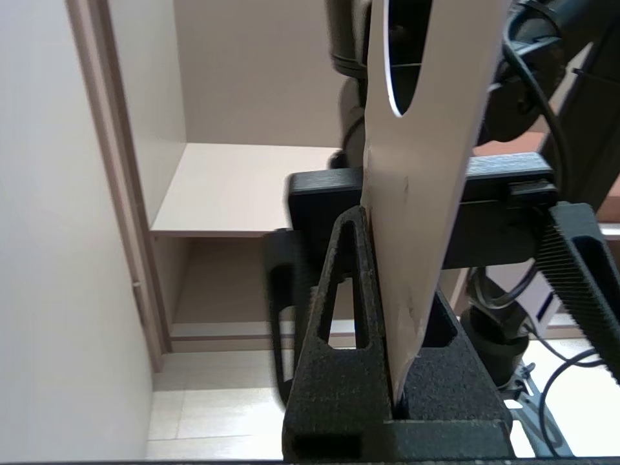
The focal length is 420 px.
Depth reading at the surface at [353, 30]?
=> Approximately 24.6 cm.
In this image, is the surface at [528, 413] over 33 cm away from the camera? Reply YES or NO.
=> YES
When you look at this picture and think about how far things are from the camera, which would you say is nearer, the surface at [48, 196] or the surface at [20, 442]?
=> I'd say the surface at [20, 442].
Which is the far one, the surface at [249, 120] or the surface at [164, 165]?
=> It would be the surface at [249, 120].
